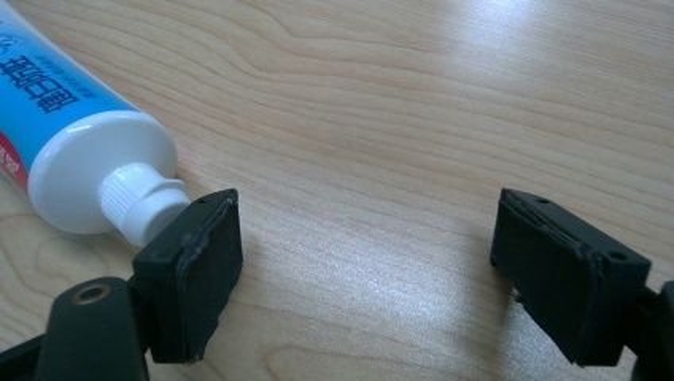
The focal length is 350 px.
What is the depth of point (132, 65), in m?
0.147
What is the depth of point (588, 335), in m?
0.062
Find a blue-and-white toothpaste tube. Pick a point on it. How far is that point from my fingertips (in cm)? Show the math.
Where the fingertips would meet: pixel (363, 210), depth ≈ 11.2 cm
Blue-and-white toothpaste tube: pixel (89, 156), depth ≈ 8.4 cm
Forward = object depth - fingertip depth = 8.4 - 11.2 = -2.8 cm
Right of the fingertips ≈ -6.9 cm
Down from the fingertips ≈ -1.5 cm
Straight-line distance = √(forward² + right² + down²) = √((-2.8)² + (-6.9)² + (-1.5)²) = 7.6 cm
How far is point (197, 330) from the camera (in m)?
0.065
